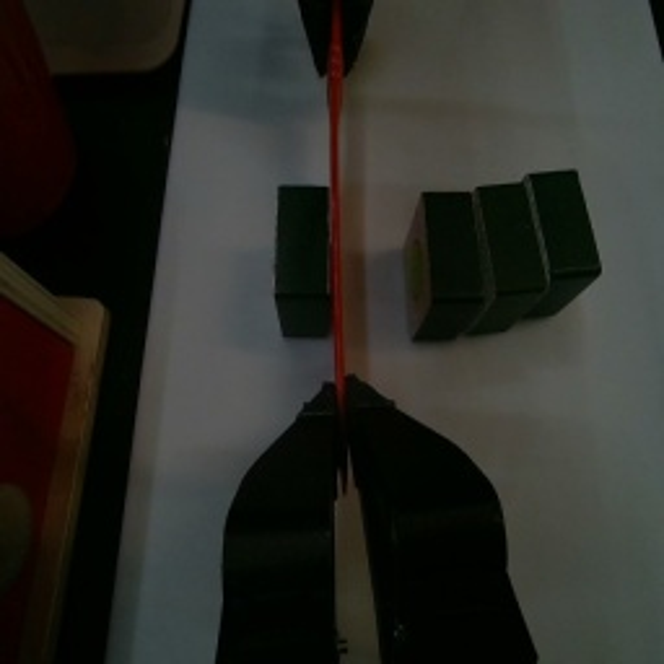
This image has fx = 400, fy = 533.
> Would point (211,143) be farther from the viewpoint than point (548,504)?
yes
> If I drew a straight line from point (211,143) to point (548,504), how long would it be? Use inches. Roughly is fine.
8
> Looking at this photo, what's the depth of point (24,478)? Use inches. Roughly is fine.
6
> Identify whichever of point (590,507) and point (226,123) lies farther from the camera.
point (226,123)
